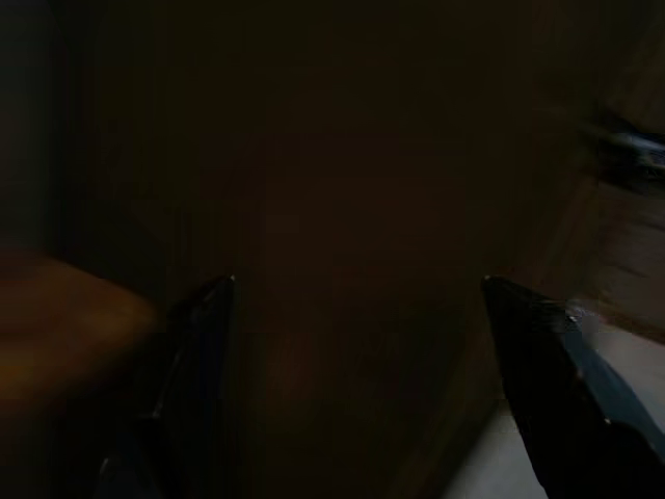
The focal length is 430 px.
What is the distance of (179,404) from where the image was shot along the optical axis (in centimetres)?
7.1

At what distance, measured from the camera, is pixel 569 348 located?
75 millimetres

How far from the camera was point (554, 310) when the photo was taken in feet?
0.277

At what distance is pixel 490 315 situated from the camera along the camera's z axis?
4.06 inches

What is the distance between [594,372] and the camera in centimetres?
7.1

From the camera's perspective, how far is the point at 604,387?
0.222 ft

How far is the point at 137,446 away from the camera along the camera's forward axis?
0.210 feet
